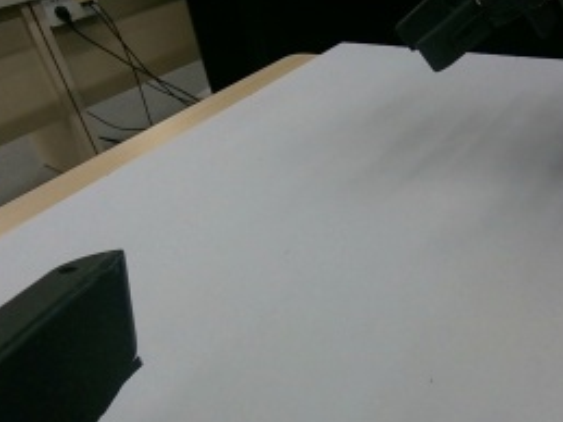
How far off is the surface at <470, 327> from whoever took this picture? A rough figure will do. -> About 10 inches
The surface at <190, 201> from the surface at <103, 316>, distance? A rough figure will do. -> About 13 inches
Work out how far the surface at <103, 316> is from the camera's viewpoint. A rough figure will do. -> About 3 inches
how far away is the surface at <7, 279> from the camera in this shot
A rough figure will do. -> About 14 inches
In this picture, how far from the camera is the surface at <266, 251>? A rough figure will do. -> About 13 inches
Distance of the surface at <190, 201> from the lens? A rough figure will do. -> About 16 inches
